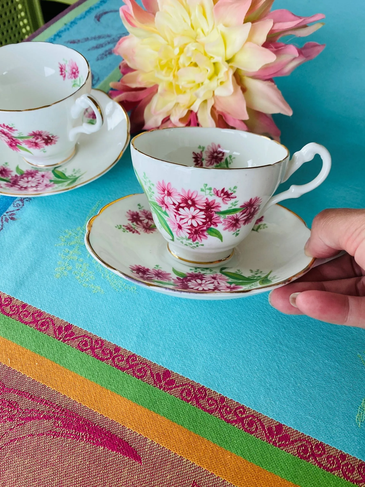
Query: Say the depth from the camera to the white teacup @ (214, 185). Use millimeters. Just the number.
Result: 320
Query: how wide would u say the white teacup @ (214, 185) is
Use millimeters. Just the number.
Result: 76
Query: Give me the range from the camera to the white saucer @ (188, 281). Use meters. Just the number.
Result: 0.343
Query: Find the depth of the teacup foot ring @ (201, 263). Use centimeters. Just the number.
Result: 36.2
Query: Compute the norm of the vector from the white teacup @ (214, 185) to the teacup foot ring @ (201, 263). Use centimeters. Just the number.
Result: 6.1
